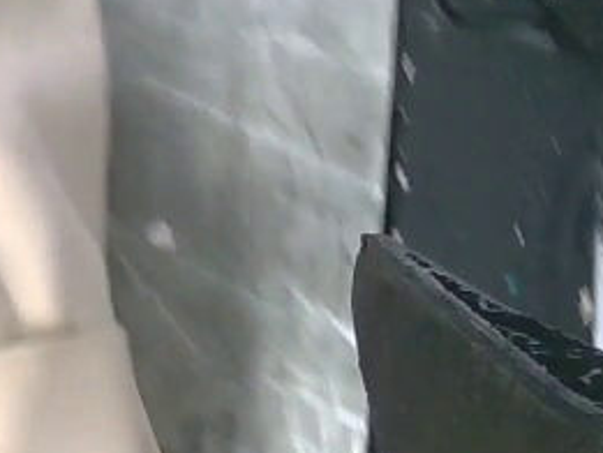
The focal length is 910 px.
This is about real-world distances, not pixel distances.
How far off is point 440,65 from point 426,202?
0.047m

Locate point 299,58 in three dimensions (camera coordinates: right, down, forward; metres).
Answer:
(-0.001, -0.059, 0.319)

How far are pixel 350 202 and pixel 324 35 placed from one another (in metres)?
0.060

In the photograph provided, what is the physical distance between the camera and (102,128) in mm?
289

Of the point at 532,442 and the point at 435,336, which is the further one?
the point at 435,336

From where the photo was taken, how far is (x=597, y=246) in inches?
11.86

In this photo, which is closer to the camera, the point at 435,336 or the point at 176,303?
the point at 435,336

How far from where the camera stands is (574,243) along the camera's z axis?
302 millimetres

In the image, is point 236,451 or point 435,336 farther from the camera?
point 236,451

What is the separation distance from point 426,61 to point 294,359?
0.109m

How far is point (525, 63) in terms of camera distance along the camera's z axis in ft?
1.027

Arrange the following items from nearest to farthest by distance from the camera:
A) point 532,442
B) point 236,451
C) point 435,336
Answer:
1. point 532,442
2. point 435,336
3. point 236,451

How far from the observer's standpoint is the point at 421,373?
0.118m

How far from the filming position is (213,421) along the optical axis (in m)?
0.299

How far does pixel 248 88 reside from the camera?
12.51 inches

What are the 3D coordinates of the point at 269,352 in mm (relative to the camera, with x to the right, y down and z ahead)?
(-11, 40, 302)

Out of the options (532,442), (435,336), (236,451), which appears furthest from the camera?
(236,451)

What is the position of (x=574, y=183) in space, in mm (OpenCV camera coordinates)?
(85, -14, 305)

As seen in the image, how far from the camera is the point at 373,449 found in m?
0.296

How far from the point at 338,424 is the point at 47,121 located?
132 millimetres

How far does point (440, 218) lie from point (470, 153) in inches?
0.93

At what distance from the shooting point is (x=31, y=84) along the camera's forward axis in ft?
0.804

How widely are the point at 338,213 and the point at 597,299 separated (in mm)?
82
